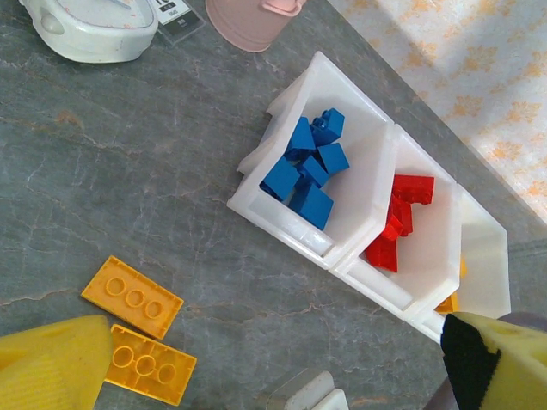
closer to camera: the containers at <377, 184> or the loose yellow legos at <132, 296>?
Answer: loose yellow legos
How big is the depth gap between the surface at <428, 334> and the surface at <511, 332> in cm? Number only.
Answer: 30.8
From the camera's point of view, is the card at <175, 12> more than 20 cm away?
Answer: yes
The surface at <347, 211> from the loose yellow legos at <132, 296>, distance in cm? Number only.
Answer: 21.1
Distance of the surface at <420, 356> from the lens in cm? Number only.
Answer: 41.0
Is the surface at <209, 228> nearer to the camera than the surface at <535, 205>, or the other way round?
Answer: surface at <209, 228>
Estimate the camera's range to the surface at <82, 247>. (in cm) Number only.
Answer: 24.0
